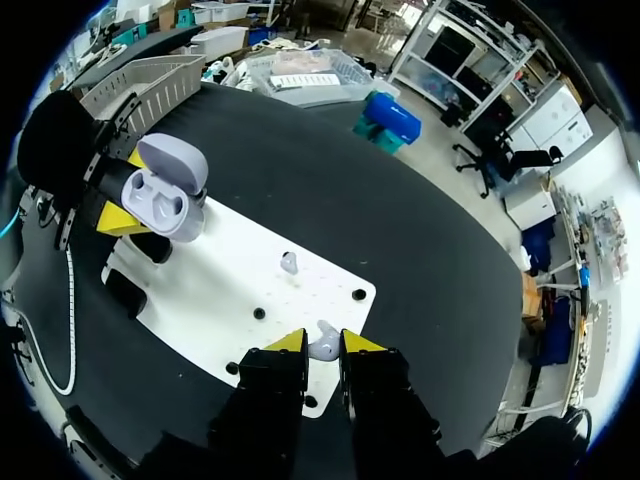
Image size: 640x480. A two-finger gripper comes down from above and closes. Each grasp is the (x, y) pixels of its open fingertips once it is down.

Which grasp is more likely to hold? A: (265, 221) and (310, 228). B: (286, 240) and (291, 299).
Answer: B

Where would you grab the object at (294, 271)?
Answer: [[268, 269], [305, 268]]

